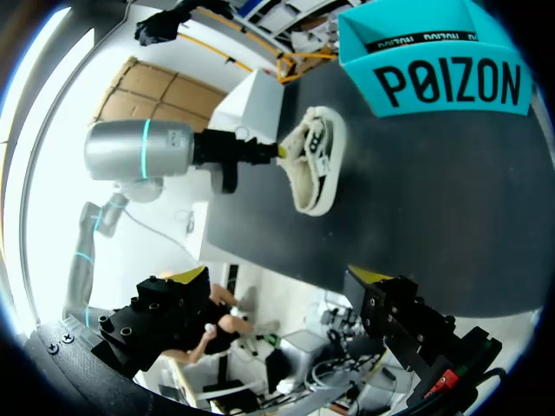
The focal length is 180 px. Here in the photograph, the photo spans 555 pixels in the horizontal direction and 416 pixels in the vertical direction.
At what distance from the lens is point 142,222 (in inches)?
49.38

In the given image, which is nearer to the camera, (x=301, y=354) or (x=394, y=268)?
(x=394, y=268)

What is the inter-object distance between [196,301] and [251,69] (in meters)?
1.797

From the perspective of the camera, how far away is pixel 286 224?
45.1 centimetres

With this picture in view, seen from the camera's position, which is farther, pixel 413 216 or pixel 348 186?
pixel 348 186

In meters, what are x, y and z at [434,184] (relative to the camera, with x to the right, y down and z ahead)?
(0.256, -0.033, 0.217)

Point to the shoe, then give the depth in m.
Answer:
(317, 160), 0.334 m

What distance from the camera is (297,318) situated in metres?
1.171

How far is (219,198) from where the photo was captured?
801 millimetres

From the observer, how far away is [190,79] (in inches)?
52.30

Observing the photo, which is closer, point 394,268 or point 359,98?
point 394,268

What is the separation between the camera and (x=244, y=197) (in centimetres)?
63.8

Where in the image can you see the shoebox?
(441, 60)

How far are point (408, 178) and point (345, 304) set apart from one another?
2.770ft

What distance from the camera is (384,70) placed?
0.634 feet

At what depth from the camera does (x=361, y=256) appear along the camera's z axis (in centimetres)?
29.2

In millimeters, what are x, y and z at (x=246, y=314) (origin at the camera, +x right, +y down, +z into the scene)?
(-303, 1100, 1593)

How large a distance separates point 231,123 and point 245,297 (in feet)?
5.186

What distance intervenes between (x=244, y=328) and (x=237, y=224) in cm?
101.3
